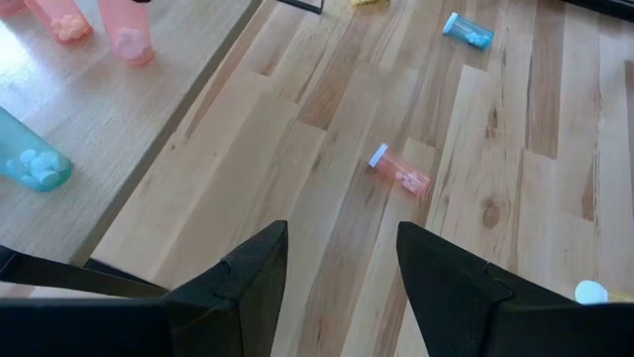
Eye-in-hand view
1. In OpenGL-style texture coordinates with v = 0 at the bottom of the image, which has the greater v, the blue bottle near <461, 29> or the pink bottle near <386, 160>?
the blue bottle
2. Is pulling the white cap near <590, 293> to the left in the photo a way to move it away from the blue bottle near <461, 29>?
no
3. Tap the white cap near <590, 293> on its right side, camera view. Does the white cap near <590, 293> end up closer or farther, relative to the blue bottle near <461, 29>?
closer
4. To crop the pink bottle near <386, 160> out of the photo while keeping the blue bottle near <461, 29>, which edge should you trim from: bottom or top?
bottom
5. Seen from the wrist camera, should the robot steer its gripper left or right to retreat from the pink bottle near <386, 160>?
left
